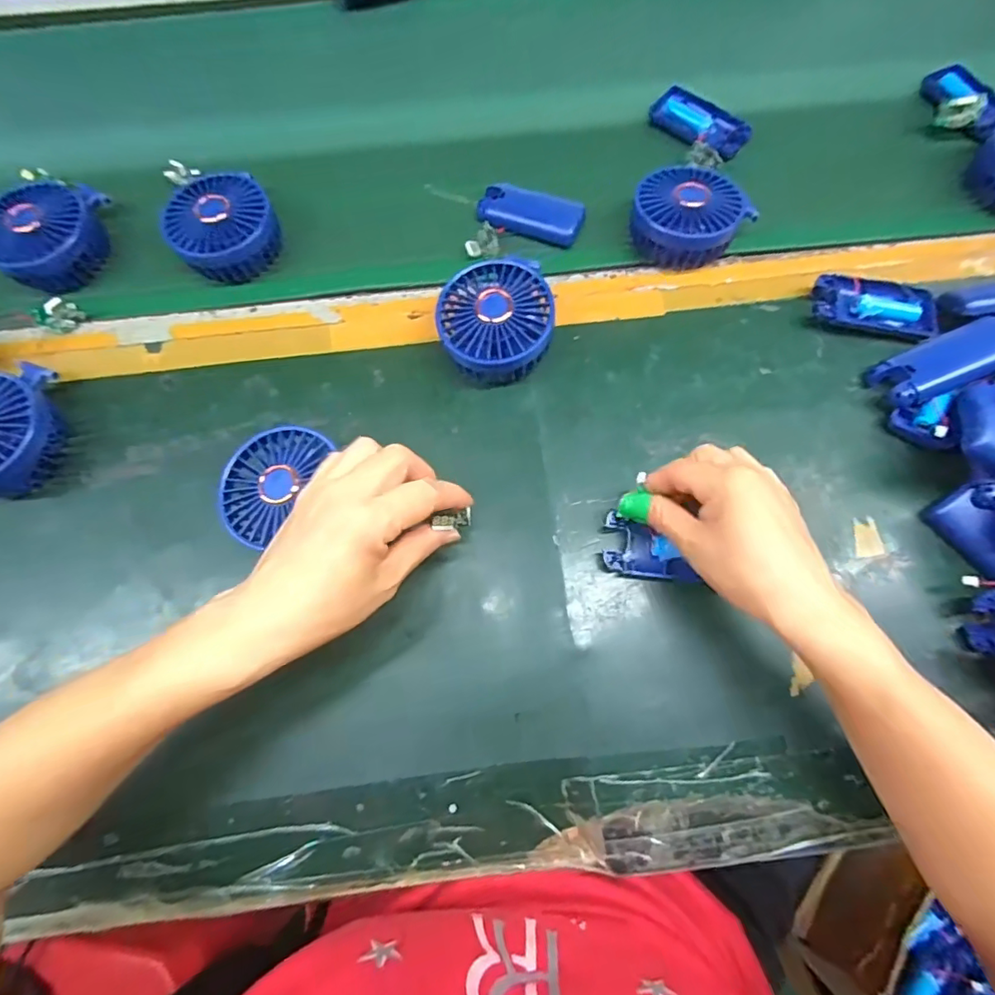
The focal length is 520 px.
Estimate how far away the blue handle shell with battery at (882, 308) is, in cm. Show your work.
Opposite edges: (810, 297), (937, 316)
Real size ~ 10.4 cm
Size in pixels = sqrt((937 - 810)**2 + (316 - 297)**2) = 128 px
Distance = focal length * real size / size in pixels = 520 * 10.4 / 128 = 42.2 cm
